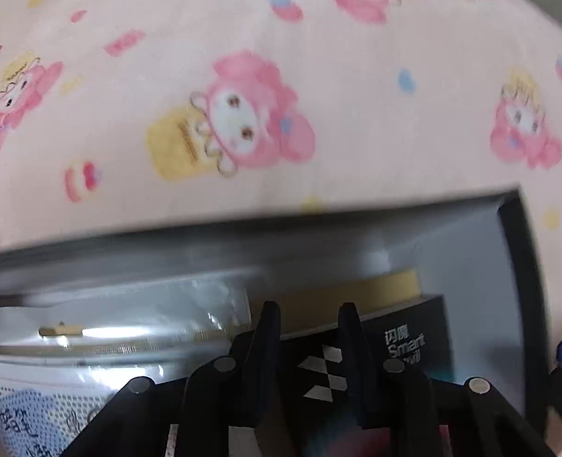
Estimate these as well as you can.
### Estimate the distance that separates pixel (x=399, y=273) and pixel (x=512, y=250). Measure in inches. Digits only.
3.0

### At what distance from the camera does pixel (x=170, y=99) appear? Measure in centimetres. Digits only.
15.7

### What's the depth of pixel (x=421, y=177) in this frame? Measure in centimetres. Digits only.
18.5

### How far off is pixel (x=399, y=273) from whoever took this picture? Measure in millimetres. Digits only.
166

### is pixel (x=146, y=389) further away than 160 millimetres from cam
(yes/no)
No.

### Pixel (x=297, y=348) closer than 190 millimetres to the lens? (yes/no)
Yes.

